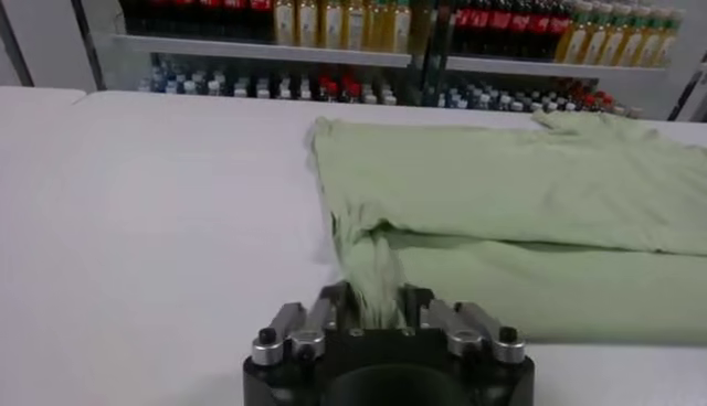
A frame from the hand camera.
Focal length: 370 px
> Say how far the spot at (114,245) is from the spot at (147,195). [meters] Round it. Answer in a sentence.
In the real scene, the spot at (114,245) and the spot at (147,195) are separated by 0.06 meters, point to point.
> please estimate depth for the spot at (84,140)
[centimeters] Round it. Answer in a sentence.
From the viewpoint of this photo, the spot at (84,140) is 37 centimeters away.
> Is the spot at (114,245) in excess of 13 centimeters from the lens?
yes
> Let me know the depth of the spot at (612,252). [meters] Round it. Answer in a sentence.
The range from the camera to the spot at (612,252) is 0.30 meters.
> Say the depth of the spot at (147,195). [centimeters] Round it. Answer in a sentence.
The spot at (147,195) has a depth from the camera of 31 centimeters.
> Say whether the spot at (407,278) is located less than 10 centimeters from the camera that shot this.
no
